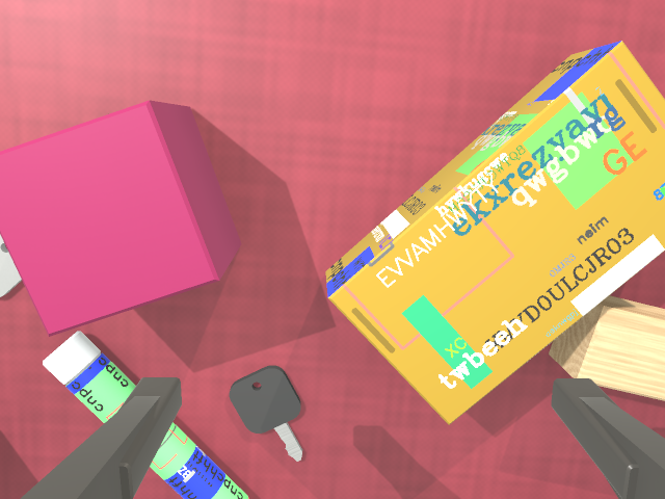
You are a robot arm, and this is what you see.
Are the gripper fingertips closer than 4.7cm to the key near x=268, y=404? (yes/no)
No
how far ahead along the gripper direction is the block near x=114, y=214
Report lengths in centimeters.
About 3cm
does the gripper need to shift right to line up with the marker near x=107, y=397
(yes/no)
No
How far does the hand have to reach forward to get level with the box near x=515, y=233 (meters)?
About 0.05m
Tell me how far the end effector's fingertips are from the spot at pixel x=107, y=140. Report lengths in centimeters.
About 10cm
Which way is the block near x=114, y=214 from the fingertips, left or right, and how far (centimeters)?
Left 8cm
